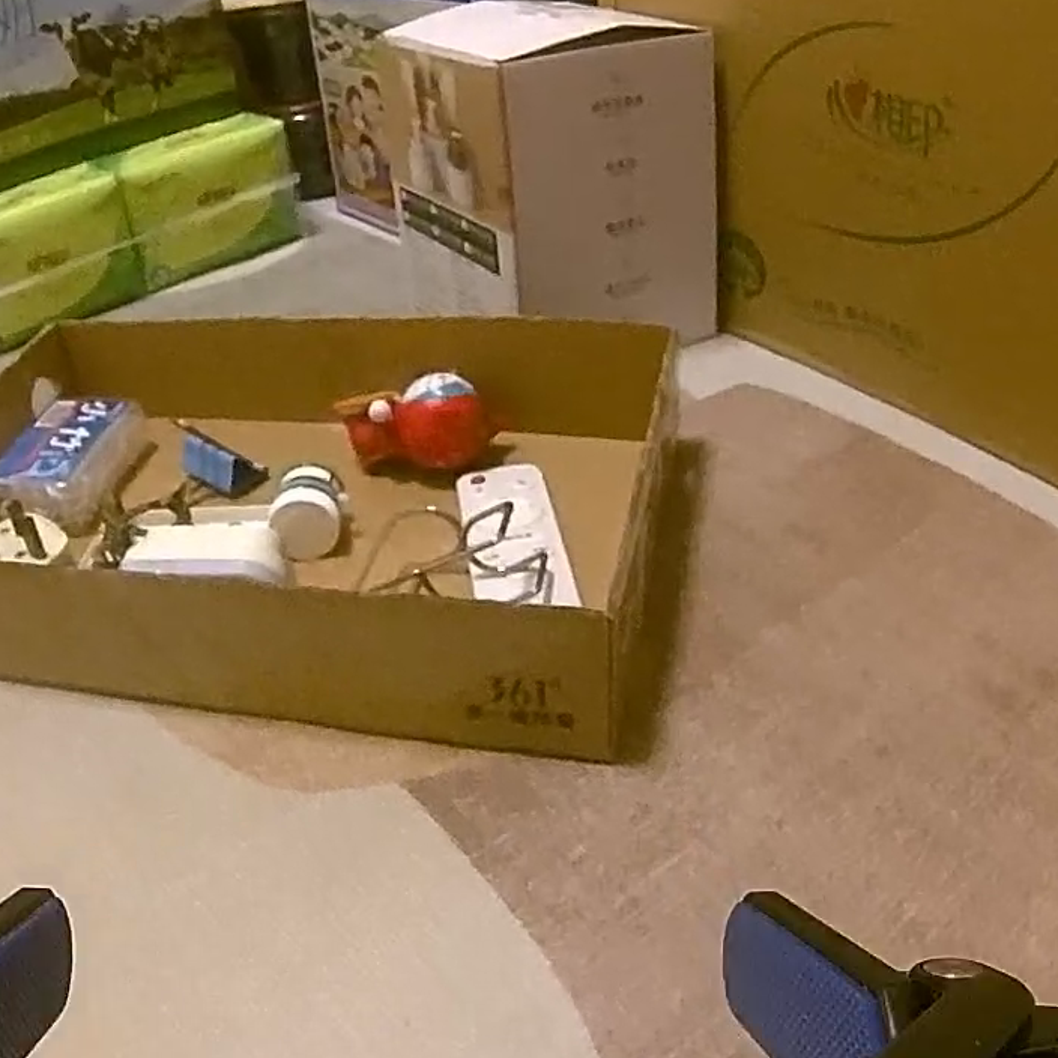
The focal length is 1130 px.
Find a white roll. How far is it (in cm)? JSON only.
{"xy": [310, 505], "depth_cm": 47.4}
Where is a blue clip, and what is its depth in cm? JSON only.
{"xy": [220, 460], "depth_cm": 53.2}
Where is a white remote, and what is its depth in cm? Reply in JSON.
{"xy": [522, 535], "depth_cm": 45.9}
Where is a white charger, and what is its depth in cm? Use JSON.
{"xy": [206, 550], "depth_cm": 39.1}
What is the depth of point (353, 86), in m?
0.737
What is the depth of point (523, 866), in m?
0.355
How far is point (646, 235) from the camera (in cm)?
55.5
